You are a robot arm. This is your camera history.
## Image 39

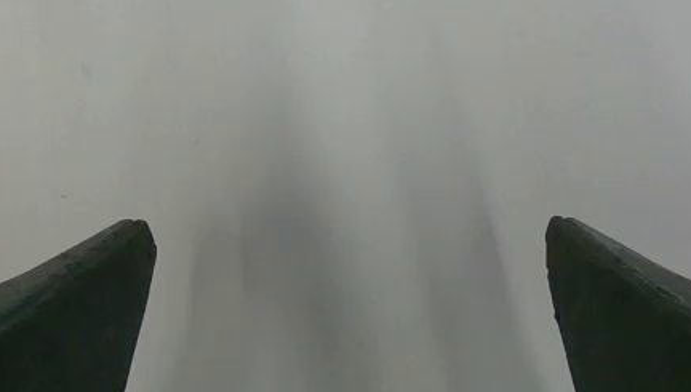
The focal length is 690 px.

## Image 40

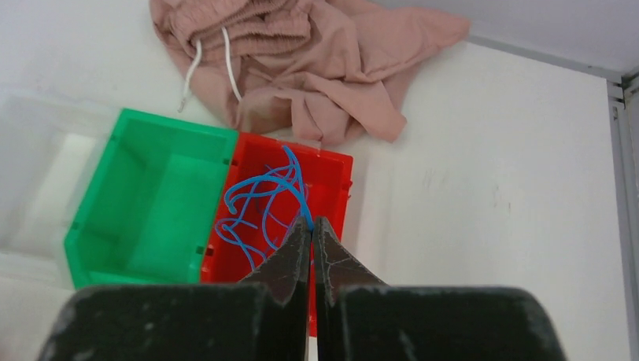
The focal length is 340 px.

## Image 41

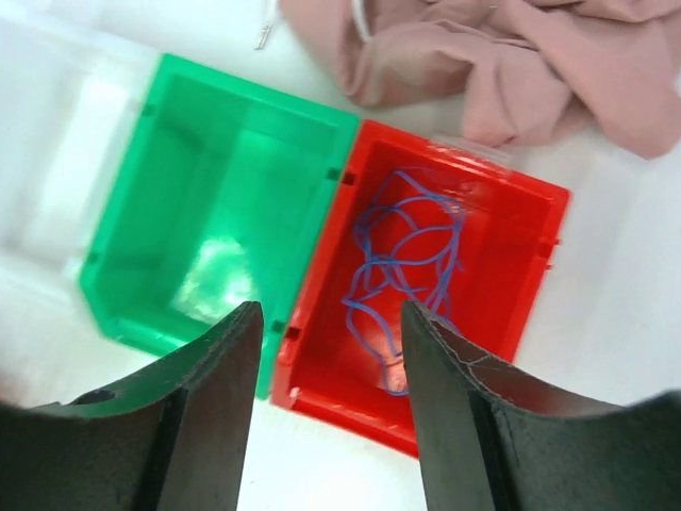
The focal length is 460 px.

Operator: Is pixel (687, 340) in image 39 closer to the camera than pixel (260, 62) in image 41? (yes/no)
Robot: Yes
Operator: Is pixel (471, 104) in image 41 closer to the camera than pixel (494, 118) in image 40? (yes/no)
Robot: Yes
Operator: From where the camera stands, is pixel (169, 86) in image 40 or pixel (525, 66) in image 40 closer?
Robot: pixel (169, 86) in image 40
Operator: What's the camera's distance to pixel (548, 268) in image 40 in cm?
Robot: 41.6
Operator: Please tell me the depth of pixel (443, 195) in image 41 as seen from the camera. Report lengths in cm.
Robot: 31.2
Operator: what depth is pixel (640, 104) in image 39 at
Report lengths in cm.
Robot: 20.7
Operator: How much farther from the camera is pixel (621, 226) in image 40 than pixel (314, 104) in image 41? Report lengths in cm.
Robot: 20.4
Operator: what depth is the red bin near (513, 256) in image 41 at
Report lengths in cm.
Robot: 26.6
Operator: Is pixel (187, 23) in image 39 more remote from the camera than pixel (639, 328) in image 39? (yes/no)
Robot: Yes
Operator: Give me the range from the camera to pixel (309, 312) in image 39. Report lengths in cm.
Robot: 18.2
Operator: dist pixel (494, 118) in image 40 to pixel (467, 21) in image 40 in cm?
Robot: 13.8
